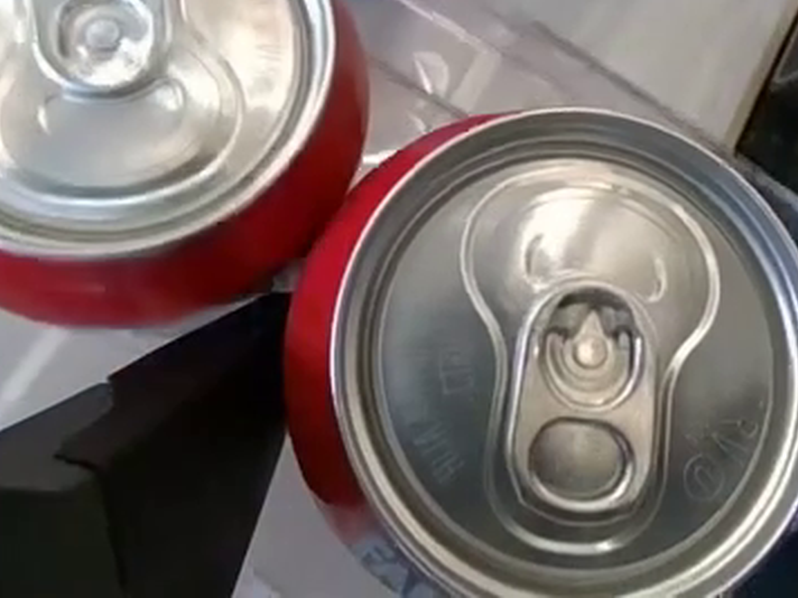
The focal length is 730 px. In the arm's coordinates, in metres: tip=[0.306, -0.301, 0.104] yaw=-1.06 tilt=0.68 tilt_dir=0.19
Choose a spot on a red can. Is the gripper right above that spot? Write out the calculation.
Red can: at (572, 350)
Spot straight below the gripper: (540, 327)
Error right in the picture ≈ -0.007 m, ignoring height (the point only appears right of the landing spot because of the viewpoint)
Error up in the picture ≈ -0.006 m
Picture right, in the arm's axes = (cos(yaw), sin(yaw)) = (cos(-1.06), sin(-1.06)) = (0.489, -0.872)
Picture up, in the arm's axes = (-sin(yaw), cos(yaw)) = (0.872, 0.489)
Move = error right × picture right + error up × picture up = -0.007 × (0.489, -0.872) + (-0.006) × (0.872, 0.489) = (-0.009, 0.003) m
Target = tip + move = (0.306, -0.301) + (-0.009, 0.003) = (0.297, -0.298) m
Length of the move = √((-0.009)² + 0.003²) = 0.009 m
Lined up (within 0.02 m)? 0.009 < 0.02, so yes
